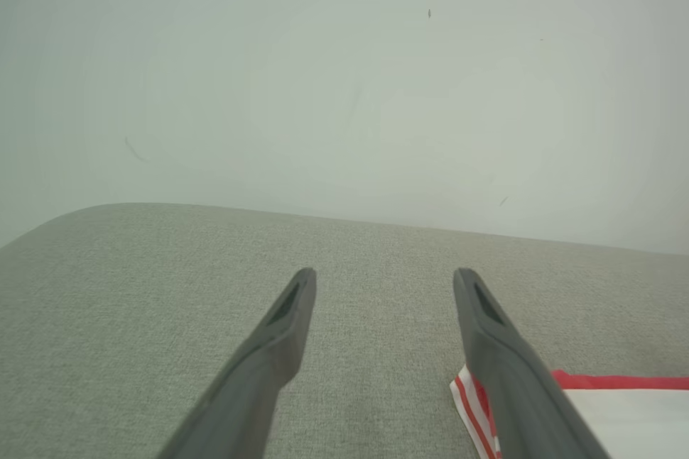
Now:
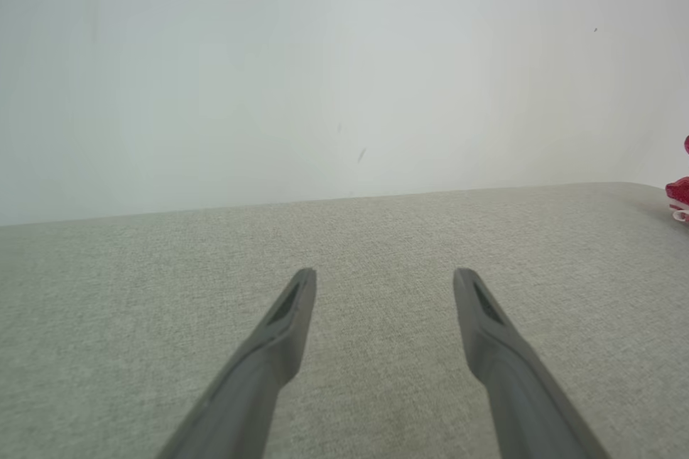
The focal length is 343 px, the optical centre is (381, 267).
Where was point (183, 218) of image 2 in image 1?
[393, 230]
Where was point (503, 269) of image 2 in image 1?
[606, 307]
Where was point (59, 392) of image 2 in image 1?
[367, 306]
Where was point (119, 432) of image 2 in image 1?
[399, 329]
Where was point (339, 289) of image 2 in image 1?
[495, 292]
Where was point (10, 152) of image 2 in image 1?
[282, 166]
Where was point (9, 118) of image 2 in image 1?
[288, 146]
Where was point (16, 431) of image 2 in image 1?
[355, 317]
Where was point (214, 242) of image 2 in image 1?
[417, 249]
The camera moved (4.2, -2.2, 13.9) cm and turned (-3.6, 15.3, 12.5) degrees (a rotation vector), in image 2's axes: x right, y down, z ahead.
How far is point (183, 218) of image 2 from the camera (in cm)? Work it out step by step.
In image 1: (393, 230)
Lens distortion: small
Without the rotation = (393, 230) rotated by (3.6, -15.3, -12.5) degrees = (289, 215)
Parallax in x = 289 - 183 = 106 px
Pixels from centre = 289 - 381 = -92 px
Depth = (focal length * move right - pixels from centre * move ahead) / parallax = (343 * 4.2 - (-92) * 13.9) / 106 = (1440.6 - (-1278.8)) / 106 = 2719.4 / 106 = 25.7 cm
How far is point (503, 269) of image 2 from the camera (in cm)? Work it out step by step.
In image 1: (606, 307)
Lens distortion: small
Without the rotation = (606, 307) rotated by (3.6, -15.3, -12.5) degrees = (493, 248)
Parallax in y = 248 - 269 = -21 px
Pixels from centre = 248 - 267 = -19 px
Depth = (focal length * move down - pixels from centre * move ahead) / parallax = (343 * (-2.2) - (-19) * 13.9) / (-21) = (-754.6 - (-264.1)) / (-21) = -490.5 / (-21) = 23.4 cm
